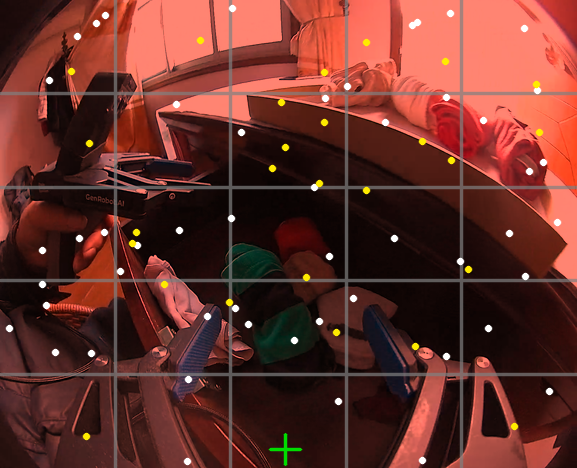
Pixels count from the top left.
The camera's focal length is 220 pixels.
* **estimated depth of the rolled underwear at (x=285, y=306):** 176 millimetres
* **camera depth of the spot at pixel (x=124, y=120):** 1244 millimetres
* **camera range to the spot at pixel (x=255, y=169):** 338 millimetres
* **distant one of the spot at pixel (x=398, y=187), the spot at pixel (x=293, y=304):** The spot at pixel (x=293, y=304)
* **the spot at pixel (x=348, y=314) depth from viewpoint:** 197 millimetres
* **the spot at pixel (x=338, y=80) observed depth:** 244 millimetres
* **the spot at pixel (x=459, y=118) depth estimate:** 138 millimetres
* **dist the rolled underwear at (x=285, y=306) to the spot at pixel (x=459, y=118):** 242 millimetres
